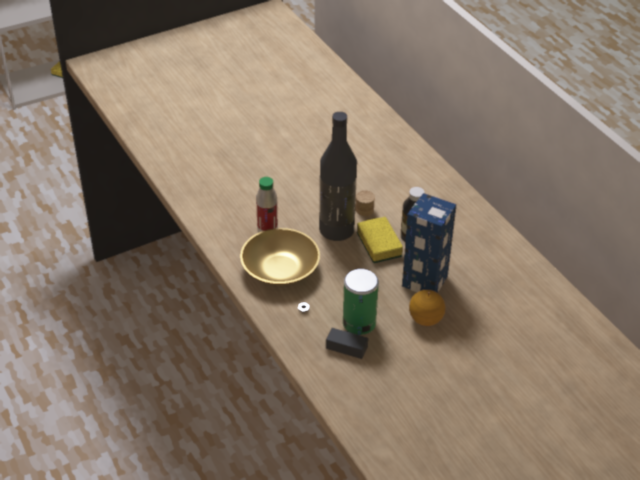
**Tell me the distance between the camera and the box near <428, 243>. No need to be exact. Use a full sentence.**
In camera coordinates, the box near <428, 243> has a depth of 2.2 meters.

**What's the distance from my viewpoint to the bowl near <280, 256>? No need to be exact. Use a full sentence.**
The bowl near <280, 256> sits 2.4 meters from the camera.

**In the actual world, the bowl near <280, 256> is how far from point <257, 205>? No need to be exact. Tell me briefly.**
Straight-line distance, the bowl near <280, 256> to point <257, 205>: 0.1 meters.

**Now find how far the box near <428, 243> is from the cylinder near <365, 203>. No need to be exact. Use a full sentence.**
A string stretched from the cylinder near <365, 203> to the box near <428, 243> would measure 0.3 meters.

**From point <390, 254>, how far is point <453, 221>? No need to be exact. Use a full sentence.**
The segment joining point <390, 254> and point <453, 221> has a length of 0.2 meters.

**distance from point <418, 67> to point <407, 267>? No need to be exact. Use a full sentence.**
Point <418, 67> and point <407, 267> are 0.7 meters apart.

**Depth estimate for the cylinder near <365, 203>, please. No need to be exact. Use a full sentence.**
From the viewpoint of this photo, the cylinder near <365, 203> is 2.5 meters away.

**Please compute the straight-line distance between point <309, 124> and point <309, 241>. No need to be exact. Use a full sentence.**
The estimated distance from point <309, 241> to point <309, 124> is 0.4 meters.

